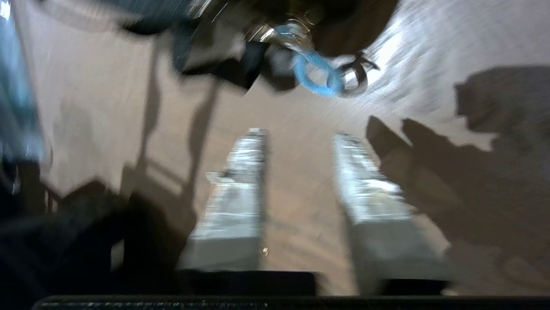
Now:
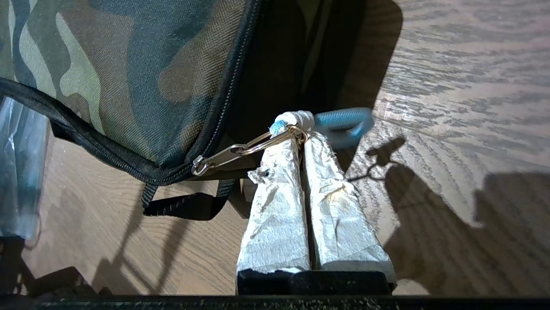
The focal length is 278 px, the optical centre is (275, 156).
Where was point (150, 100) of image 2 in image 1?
out of view
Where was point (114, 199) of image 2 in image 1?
[122, 98]
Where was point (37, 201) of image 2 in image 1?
[37, 118]
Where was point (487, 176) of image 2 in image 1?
out of view
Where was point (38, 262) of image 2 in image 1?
[59, 179]
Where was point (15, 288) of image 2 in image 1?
[45, 208]
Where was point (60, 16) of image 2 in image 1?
out of view
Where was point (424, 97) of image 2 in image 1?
out of view
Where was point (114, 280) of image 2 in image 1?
[143, 180]
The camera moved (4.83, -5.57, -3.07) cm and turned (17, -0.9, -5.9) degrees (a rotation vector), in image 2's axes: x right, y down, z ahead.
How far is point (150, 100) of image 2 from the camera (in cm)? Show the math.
In image 1: out of view, so can't triangulate
Depth ≈ 15.8 cm
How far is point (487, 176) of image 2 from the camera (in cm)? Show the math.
In image 1: out of view, so can't triangulate
Depth ≈ 21.1 cm
